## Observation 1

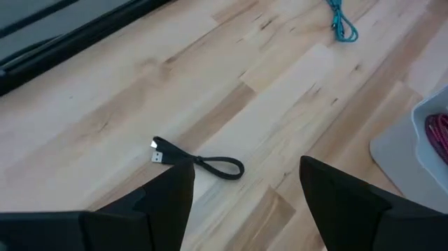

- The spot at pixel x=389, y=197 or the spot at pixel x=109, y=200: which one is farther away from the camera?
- The spot at pixel x=109, y=200
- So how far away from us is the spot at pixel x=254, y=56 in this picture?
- 13.5 inches
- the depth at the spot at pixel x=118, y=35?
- 13.4 inches
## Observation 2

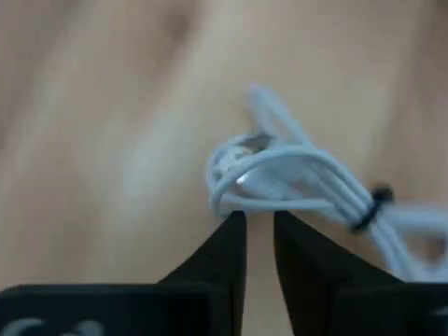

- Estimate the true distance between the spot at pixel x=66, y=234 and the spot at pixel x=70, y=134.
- 1.6 inches
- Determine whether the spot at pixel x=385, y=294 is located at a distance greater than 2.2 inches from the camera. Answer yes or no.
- No
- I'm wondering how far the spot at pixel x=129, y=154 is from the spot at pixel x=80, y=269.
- 1.9 inches
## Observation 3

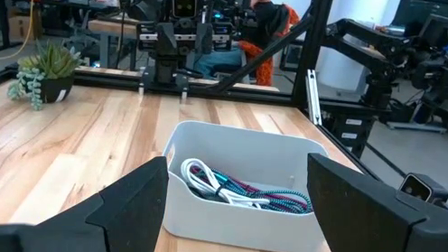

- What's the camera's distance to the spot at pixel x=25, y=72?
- 20.9 inches
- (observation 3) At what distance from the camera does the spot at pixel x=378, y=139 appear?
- 124.9 inches
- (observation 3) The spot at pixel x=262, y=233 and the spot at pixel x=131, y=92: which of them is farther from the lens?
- The spot at pixel x=131, y=92
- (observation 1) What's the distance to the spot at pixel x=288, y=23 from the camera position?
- 14.8 inches
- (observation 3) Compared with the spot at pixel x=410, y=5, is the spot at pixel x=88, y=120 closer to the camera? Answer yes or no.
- Yes
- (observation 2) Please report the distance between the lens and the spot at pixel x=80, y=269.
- 4.6 inches
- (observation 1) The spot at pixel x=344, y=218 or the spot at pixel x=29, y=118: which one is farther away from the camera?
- The spot at pixel x=29, y=118
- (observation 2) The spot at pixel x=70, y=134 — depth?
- 4.8 inches
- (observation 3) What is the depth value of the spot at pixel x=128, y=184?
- 3.1 inches
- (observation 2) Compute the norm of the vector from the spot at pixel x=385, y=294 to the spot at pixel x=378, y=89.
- 4.6 inches
